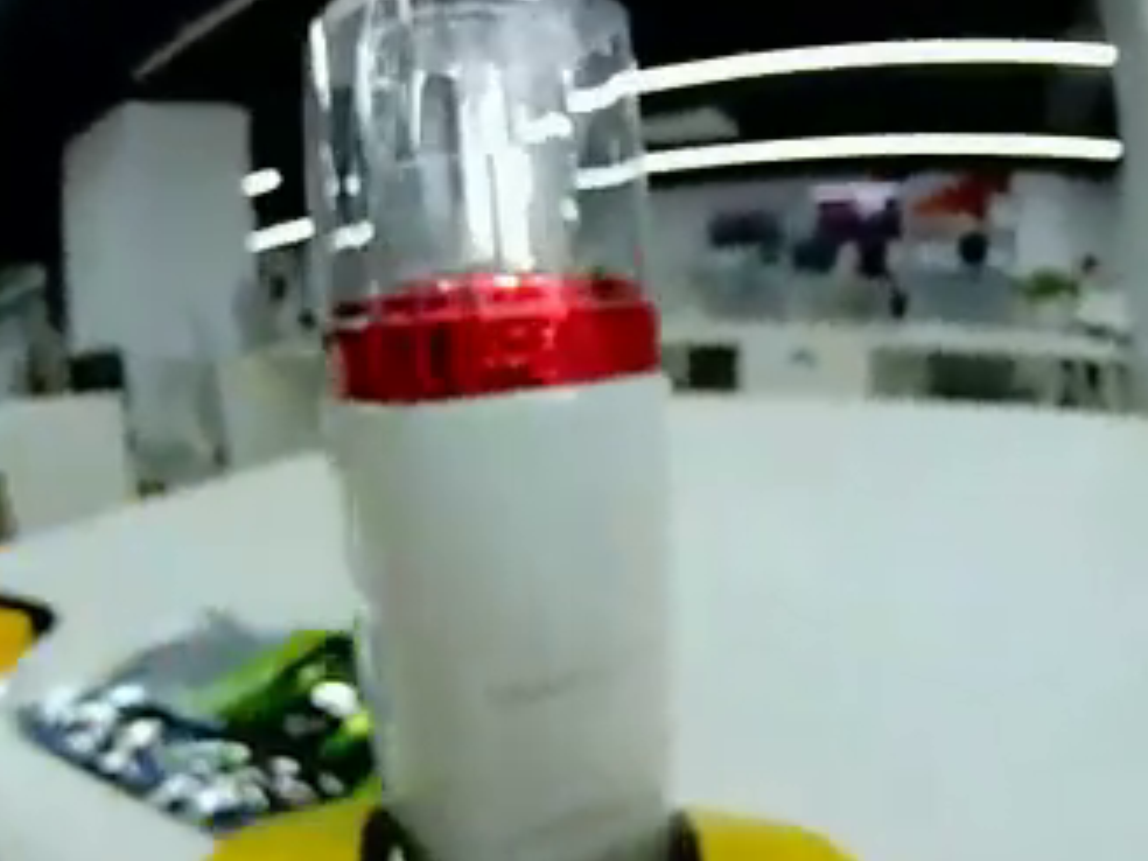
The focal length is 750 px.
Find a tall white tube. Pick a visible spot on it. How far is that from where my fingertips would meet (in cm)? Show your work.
Where the fingertips would meet: pixel (603, 794), depth ≈ 12.8 cm
Tall white tube: pixel (474, 183), depth ≈ 7.0 cm
Forward = object depth - fingertip depth = 7.0 - 12.8 = -5.8 cm
Right of the fingertips ≈ -1.8 cm
Down from the fingertips ≈ -8.6 cm
Straight-line distance = sqrt(forward^2 + right^2 + down^2) = sqrt((-5.8)^2 + (-1.8)^2 + (-8.6)^2) = 10.5 cm
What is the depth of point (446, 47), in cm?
6.7
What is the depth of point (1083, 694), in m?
0.194
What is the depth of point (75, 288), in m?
3.596
